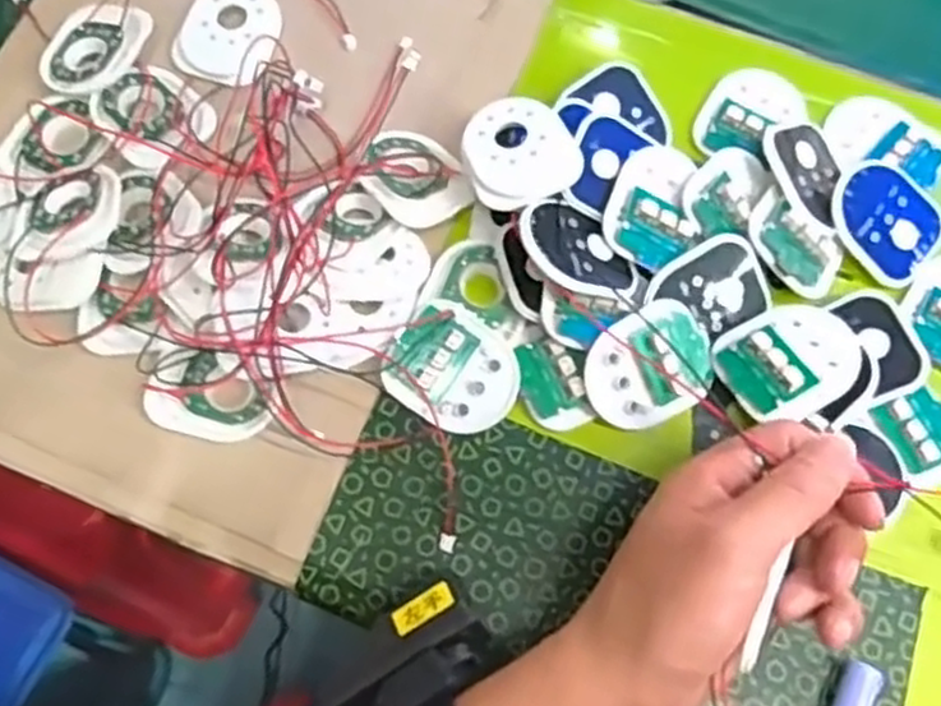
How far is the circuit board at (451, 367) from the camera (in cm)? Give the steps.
Opposite edges: (396, 336), (508, 412)
Actual size ≈ 5.9 cm
Apparent size = √((508 - 396)² + (412 - 336)²) = 135 px
Focal length ≈ 890 px
Depth = focal length · actual size / apparent size = 890 · 5.9 / 135 = 38.9 cm
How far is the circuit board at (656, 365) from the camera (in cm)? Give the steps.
Opposite edges: (650, 301), (649, 428)
Actual size ≈ 5.5 cm
Apparent size = √((650 - 649)² + (428 - 301)²) = 127 px
Depth = focal length · actual size / apparent size = 890 · 5.5 / 127 = 38.5 cm
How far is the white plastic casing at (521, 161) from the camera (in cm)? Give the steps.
Opposite edges: (471, 184), (577, 142)
Actual size ≈ 5.1 cm
Apparent size = √((577 - 471)² + (184 - 142)²) = 114 px
Depth = focal length · actual size / apparent size = 890 · 5.1 / 114 = 39.8 cm
